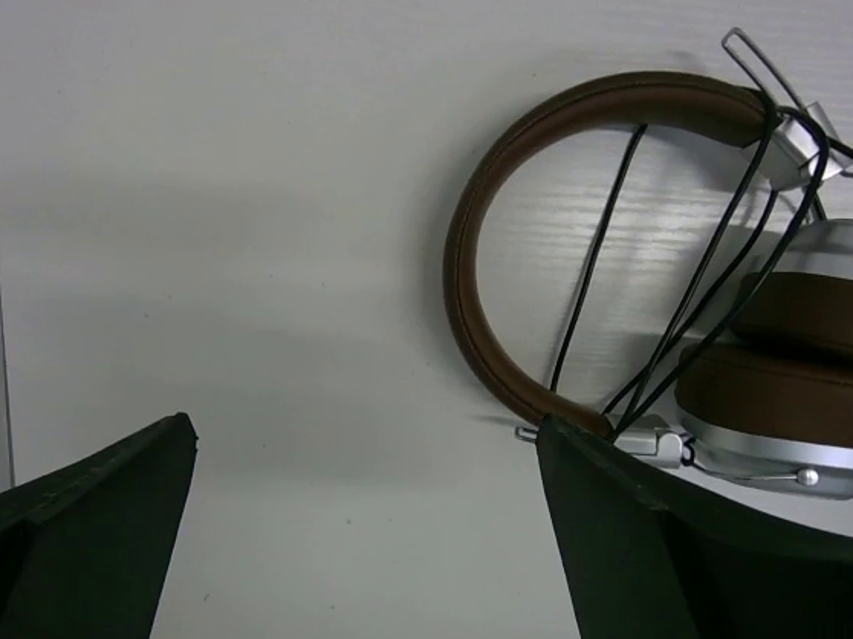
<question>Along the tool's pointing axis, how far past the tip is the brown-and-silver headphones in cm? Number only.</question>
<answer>3.1</answer>
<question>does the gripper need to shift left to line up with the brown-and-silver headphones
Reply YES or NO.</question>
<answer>NO</answer>
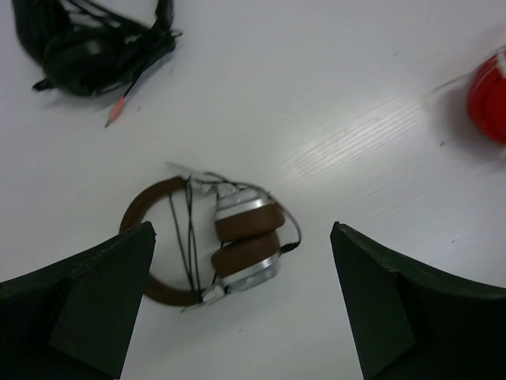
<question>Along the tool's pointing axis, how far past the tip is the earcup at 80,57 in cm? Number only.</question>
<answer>22.8</answer>
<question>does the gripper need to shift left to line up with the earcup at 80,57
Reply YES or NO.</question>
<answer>YES</answer>
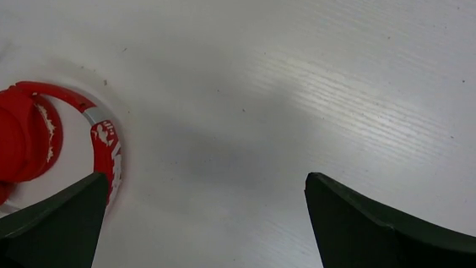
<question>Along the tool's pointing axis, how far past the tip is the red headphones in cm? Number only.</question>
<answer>9.8</answer>
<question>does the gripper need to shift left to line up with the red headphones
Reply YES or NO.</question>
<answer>YES</answer>
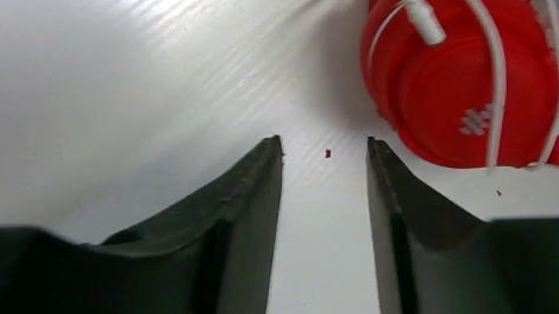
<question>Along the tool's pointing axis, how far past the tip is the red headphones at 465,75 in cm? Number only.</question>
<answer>3.6</answer>
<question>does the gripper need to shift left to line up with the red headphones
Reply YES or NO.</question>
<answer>NO</answer>
